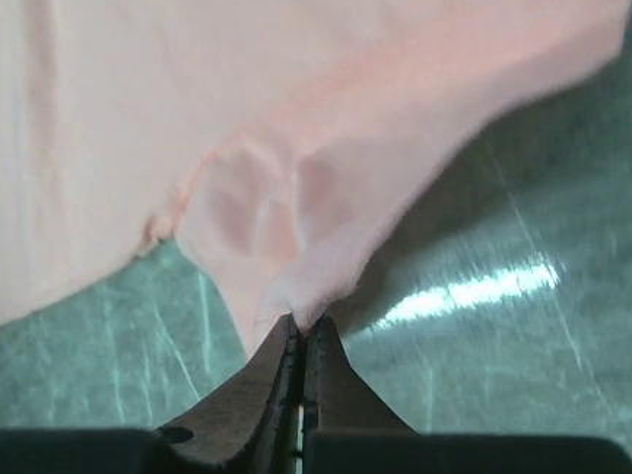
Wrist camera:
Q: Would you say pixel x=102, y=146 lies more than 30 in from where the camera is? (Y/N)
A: N
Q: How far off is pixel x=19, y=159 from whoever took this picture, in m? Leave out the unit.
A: 0.352
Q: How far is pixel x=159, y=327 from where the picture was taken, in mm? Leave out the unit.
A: 328
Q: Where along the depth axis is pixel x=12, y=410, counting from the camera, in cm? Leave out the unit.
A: 44.6
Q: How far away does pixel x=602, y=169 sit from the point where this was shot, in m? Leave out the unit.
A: 0.187
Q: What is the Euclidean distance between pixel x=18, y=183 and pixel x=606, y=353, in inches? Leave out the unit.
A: 13.3
